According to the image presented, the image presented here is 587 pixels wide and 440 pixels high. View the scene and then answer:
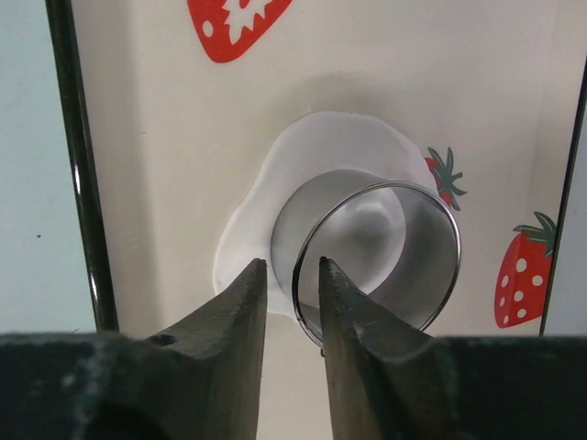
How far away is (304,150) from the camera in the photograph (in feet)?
0.53

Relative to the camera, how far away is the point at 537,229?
0.830ft

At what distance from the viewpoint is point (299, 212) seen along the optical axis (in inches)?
6.31

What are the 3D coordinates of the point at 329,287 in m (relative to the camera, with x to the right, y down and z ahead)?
(0.010, 0.019, 0.113)

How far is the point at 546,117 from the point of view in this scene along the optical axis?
0.774 feet

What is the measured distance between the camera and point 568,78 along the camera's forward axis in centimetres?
23.7

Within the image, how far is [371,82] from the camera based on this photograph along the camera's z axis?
0.17 metres

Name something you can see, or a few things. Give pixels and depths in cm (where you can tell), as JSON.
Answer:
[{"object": "flattened dough", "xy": [246, 225], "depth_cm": 15.8}, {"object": "metal ring", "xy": [428, 261]}]

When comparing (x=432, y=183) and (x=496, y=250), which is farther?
(x=496, y=250)

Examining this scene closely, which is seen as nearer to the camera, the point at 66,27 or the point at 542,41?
the point at 66,27

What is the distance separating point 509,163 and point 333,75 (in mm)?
131

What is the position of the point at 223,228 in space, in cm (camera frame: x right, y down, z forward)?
(-2.8, 0.3, 15.5)

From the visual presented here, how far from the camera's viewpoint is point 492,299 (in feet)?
0.83

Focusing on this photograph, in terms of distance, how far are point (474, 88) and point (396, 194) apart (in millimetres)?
75

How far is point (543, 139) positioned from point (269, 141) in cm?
18.4

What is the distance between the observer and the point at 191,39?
5.29 inches

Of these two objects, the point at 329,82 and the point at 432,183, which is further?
the point at 432,183

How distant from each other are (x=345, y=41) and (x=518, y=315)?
21.9 cm
